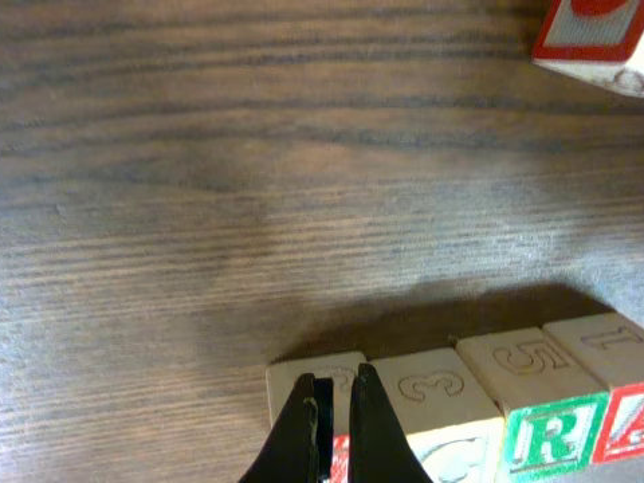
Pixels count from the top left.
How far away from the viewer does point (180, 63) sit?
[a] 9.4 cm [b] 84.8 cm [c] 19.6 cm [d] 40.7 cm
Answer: [a] 9.4 cm
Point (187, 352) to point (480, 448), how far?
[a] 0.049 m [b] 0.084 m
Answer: [b] 0.084 m
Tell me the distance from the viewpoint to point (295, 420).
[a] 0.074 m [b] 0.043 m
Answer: [a] 0.074 m
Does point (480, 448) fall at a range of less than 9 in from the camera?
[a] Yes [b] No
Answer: [a] Yes
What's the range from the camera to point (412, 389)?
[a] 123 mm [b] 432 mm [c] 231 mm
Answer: [a] 123 mm
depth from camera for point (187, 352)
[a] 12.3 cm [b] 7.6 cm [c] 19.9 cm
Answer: [a] 12.3 cm
